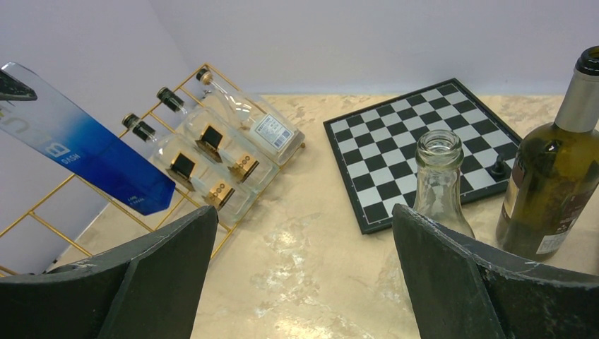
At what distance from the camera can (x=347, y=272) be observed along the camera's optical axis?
1.587 ft

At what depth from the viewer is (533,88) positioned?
63.2 cm

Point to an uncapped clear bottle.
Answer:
(439, 180)

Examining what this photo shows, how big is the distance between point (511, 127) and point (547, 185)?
32.4 centimetres

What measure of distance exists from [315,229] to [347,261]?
0.09 m

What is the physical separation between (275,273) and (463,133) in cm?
42.9

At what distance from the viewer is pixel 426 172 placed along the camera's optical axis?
0.721 ft

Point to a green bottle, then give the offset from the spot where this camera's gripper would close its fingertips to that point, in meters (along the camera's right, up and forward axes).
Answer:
(554, 180), offset (0.247, 0.020, 0.150)

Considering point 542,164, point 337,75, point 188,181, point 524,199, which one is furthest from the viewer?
point 337,75

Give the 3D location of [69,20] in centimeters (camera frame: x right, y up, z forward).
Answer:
(-56.3, 36.7, 72.3)

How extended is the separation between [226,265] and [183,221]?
476 millimetres

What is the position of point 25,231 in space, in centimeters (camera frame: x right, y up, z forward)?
(-64.3, -13.1, 69.5)

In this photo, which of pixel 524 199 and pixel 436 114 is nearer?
pixel 524 199

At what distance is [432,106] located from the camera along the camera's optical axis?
0.65m

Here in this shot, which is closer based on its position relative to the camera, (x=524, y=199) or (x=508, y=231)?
(x=524, y=199)

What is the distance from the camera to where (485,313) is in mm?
69

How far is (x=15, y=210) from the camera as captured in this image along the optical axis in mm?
676

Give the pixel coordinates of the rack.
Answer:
(43, 200)

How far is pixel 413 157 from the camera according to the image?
569 millimetres

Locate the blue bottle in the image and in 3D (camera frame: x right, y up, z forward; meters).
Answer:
[85,151], at (-0.307, 0.031, 0.423)

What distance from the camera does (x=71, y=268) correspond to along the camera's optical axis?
7.7cm
